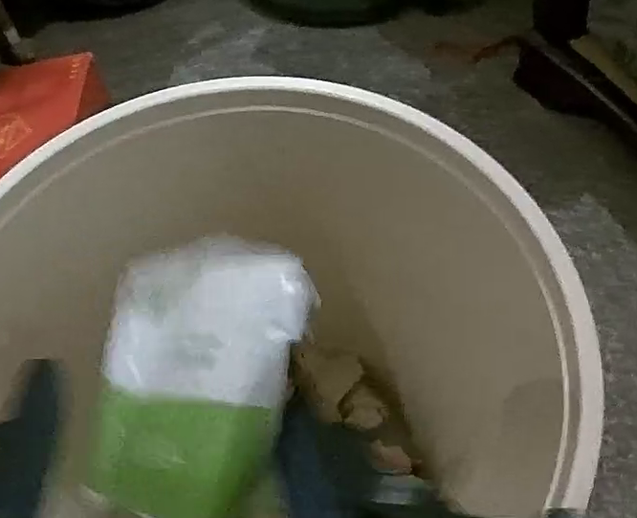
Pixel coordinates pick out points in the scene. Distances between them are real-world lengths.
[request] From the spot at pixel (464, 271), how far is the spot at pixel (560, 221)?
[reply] About 56.8 cm apart.
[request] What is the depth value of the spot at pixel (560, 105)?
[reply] 85.5 cm or so.
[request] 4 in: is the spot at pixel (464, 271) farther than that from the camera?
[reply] Yes
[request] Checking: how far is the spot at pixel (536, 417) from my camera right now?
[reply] It's about 21.2 cm away.
